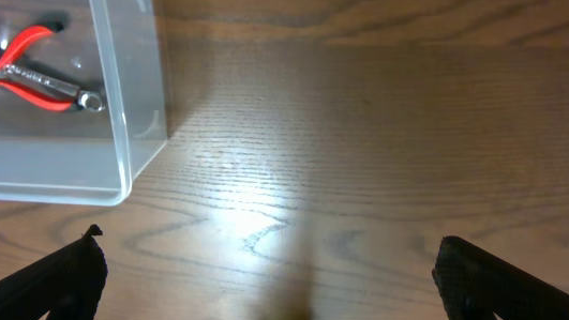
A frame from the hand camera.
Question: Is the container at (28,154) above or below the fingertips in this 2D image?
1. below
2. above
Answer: 2.

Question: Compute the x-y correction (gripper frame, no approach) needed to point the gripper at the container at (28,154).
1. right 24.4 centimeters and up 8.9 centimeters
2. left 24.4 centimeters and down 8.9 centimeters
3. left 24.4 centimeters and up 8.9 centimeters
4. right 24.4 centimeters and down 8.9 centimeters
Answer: 2.

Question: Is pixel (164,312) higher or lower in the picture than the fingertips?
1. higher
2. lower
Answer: 2.

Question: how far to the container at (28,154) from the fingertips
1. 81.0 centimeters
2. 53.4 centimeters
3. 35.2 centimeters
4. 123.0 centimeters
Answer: 3.

